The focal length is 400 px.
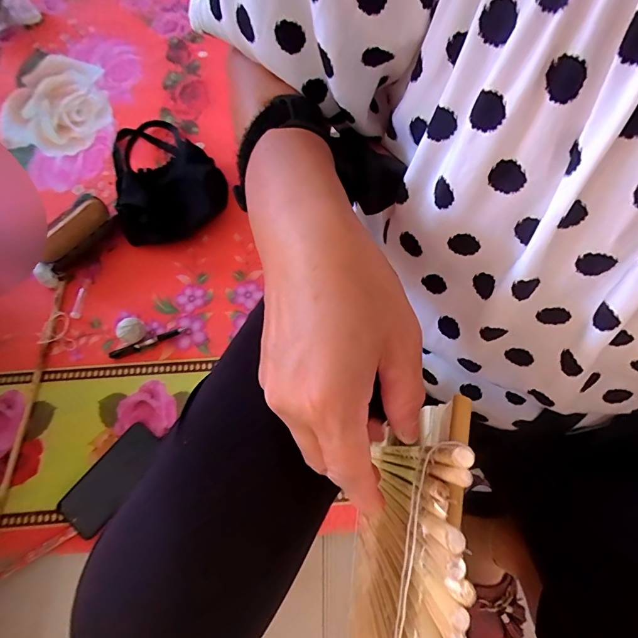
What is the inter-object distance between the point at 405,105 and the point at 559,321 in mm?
145

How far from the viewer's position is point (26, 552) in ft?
1.913

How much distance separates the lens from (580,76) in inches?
5.57

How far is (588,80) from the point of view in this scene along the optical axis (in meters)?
0.141

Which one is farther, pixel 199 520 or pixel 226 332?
pixel 226 332

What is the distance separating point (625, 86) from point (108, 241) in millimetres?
782

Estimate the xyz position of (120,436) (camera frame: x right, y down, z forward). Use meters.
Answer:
(-0.321, 0.190, 0.640)

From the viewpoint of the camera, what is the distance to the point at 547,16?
0.134 metres

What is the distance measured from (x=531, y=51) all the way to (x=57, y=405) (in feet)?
2.481

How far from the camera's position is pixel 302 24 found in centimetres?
20.2

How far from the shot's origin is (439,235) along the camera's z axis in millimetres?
215

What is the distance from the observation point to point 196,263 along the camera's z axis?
744 mm

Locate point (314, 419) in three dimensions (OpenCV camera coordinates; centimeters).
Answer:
(-0.2, 4.2, 16.4)

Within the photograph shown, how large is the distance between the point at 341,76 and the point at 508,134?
3.61 inches

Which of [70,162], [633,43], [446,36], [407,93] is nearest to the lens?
[633,43]

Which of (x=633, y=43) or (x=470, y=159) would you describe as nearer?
(x=633, y=43)

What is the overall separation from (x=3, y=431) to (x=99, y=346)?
7.56 inches

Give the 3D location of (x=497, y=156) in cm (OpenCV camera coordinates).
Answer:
(7.8, -7.1, 17.3)

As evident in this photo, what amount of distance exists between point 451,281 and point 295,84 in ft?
0.487

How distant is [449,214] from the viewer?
0.201 meters

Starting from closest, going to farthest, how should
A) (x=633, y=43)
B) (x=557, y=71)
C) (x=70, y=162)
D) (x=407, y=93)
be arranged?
(x=633, y=43)
(x=557, y=71)
(x=407, y=93)
(x=70, y=162)

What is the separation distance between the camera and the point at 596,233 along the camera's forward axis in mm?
173
